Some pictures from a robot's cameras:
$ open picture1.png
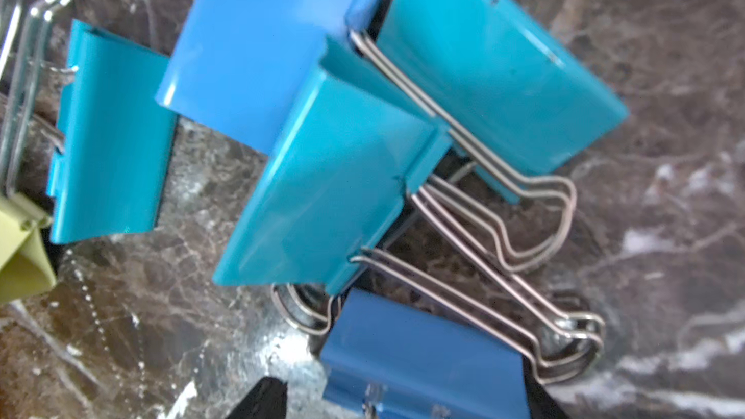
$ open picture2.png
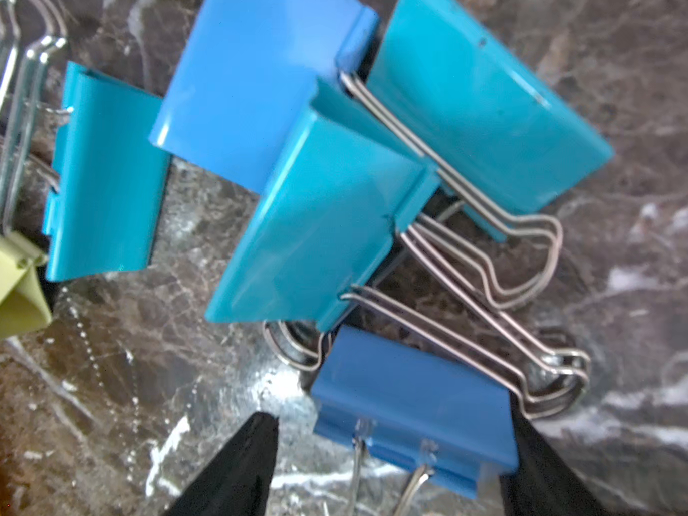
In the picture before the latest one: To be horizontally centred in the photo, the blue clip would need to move right.
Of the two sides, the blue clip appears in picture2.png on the left.
